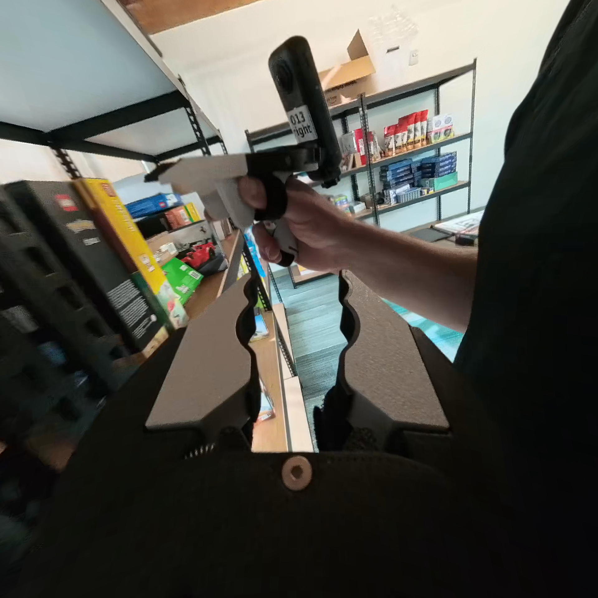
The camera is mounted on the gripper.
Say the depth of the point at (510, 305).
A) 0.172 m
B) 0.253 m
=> A)
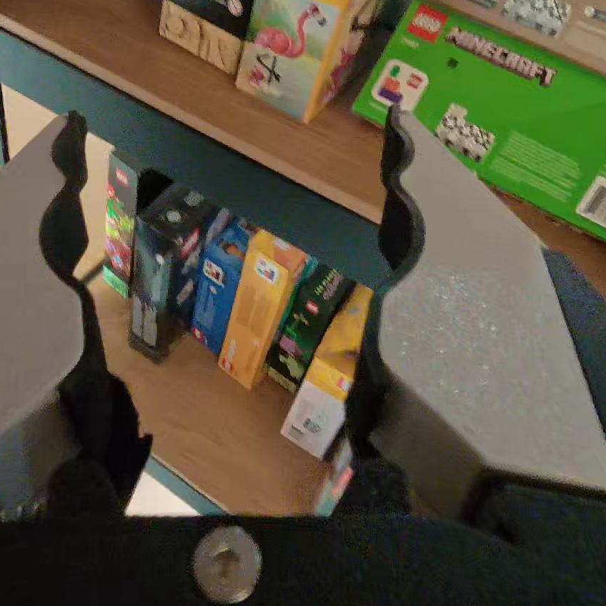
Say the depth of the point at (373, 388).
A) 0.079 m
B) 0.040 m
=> A)
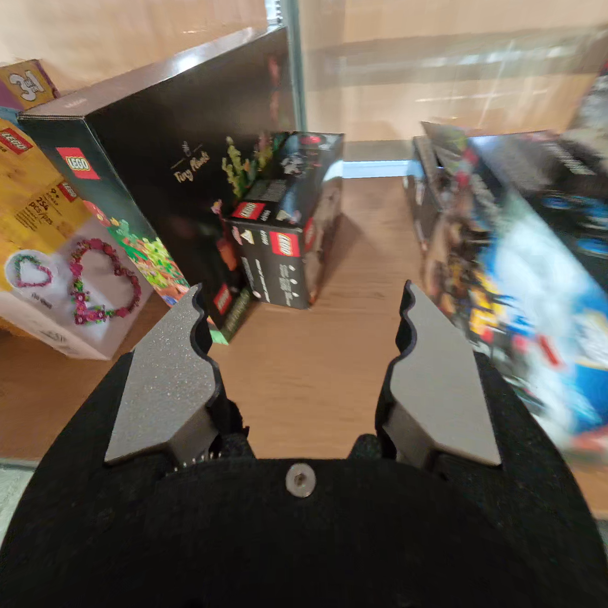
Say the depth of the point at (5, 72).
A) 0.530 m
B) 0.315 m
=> B)
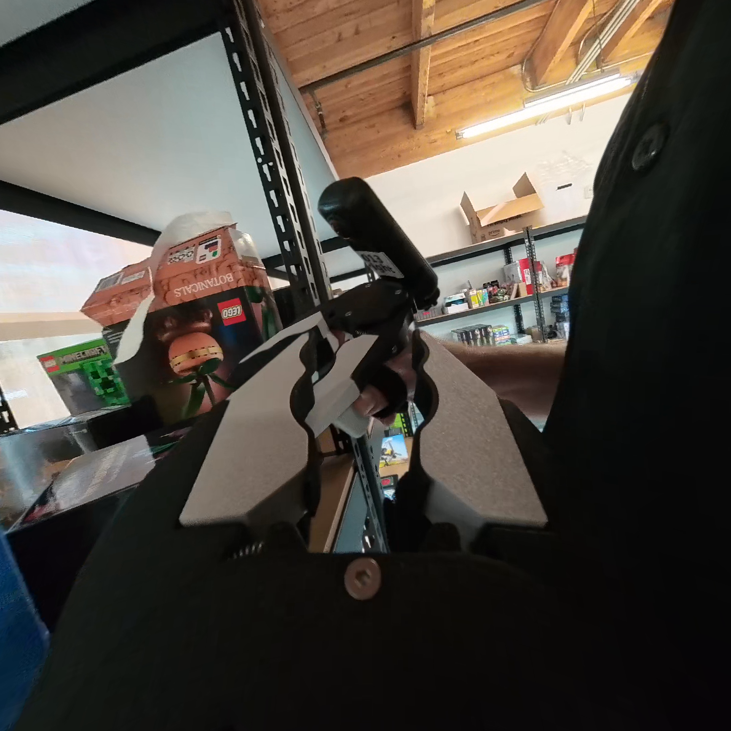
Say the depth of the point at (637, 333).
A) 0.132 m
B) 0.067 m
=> A)
